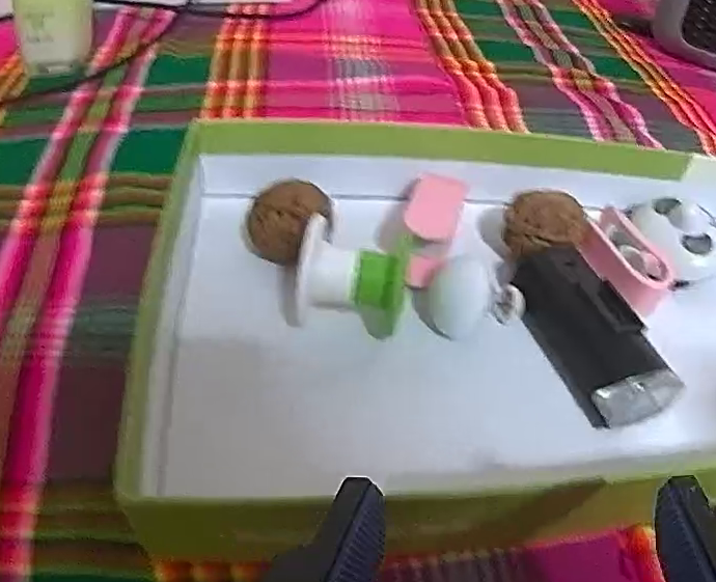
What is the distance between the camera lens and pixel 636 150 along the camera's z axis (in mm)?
239

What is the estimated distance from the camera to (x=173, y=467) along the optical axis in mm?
168

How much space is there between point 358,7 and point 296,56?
9.3cm

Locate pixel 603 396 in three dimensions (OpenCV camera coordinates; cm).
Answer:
(7.2, 3.1, 17.8)

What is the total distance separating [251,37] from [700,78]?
12.31 inches

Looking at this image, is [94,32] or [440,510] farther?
[94,32]

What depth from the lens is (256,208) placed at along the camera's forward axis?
21.5 centimetres

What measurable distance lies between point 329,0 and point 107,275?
0.905ft

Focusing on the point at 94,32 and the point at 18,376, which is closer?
the point at 18,376

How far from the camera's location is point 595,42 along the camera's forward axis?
1.362 feet

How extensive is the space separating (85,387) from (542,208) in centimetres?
16.3

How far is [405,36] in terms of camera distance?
37.4cm

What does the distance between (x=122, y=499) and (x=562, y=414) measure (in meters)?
0.13

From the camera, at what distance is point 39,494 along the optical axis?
0.523 feet

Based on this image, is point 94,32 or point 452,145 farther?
point 94,32

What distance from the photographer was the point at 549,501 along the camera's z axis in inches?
5.44

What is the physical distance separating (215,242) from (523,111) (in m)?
0.18

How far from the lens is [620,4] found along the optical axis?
0.49 m

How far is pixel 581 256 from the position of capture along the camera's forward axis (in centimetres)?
21.2

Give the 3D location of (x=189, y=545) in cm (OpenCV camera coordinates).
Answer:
(-4.3, 5.9, 14.2)

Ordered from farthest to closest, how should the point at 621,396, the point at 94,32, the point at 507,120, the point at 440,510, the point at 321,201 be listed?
the point at 94,32
the point at 507,120
the point at 321,201
the point at 621,396
the point at 440,510

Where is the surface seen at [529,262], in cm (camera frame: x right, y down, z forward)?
(5.7, -1.0, 21.0)

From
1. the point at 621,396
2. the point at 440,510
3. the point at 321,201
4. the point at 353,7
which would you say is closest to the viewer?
the point at 440,510
